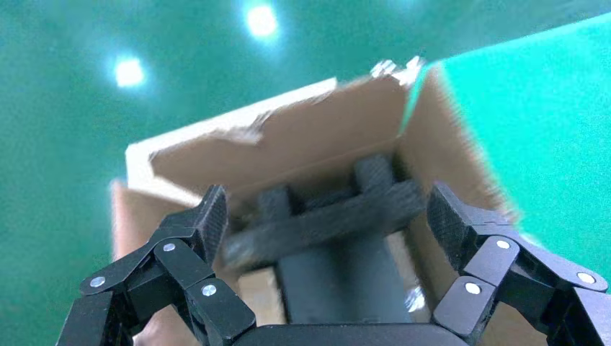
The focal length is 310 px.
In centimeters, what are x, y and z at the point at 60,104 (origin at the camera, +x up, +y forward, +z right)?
(12.0, 51.4, -40.7)

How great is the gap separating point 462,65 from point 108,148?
1.782ft

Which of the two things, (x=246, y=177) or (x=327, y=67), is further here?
(x=327, y=67)

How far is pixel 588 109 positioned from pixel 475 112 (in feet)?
0.461

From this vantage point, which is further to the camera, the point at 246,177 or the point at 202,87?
the point at 202,87

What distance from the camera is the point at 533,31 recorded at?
1.478ft

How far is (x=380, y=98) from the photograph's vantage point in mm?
264

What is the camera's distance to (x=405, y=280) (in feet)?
1.349

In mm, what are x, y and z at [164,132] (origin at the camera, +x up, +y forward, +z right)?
(67, 480, -218)

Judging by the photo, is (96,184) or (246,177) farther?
(96,184)

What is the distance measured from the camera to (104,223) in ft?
1.506

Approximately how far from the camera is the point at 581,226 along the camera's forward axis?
1.248ft

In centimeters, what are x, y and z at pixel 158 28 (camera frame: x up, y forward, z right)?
(25.0, 52.4, -24.8)

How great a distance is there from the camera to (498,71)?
1.425ft

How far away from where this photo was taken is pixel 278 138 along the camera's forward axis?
272 millimetres

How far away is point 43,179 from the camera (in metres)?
0.487

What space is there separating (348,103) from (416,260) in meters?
0.263

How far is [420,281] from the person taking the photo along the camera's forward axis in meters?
0.414

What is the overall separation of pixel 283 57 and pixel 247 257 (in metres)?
0.313

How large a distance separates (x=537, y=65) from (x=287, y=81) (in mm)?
352

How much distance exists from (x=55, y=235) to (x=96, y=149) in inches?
5.52
